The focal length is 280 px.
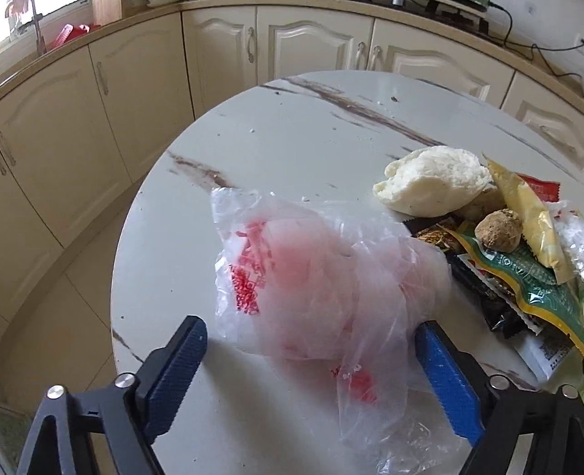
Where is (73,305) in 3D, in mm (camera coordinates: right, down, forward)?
(-902, 270, 930)

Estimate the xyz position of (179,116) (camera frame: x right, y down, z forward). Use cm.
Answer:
(-55.7, -59.2, 128.1)

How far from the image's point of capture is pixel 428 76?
2.098 ft

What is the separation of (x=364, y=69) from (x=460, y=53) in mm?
283

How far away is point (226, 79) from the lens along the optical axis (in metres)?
0.975

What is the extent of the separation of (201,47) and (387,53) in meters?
0.694

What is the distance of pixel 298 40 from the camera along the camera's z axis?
2.425 ft

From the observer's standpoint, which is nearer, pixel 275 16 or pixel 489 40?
pixel 489 40

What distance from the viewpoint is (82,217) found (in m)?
0.997

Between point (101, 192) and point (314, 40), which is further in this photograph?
point (101, 192)

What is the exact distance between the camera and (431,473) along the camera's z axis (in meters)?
0.106

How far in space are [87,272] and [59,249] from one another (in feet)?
0.541

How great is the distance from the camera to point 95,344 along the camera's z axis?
0.849 metres

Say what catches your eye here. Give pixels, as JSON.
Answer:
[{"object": "round marble table", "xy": [300, 131]}, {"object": "white bun", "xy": [434, 181]}, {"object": "brown ball", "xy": [497, 229]}]

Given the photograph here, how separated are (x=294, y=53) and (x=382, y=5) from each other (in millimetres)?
314

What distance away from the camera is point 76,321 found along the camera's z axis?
891 millimetres

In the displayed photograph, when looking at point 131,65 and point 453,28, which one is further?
point 131,65

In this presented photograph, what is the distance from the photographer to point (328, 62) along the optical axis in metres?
0.755
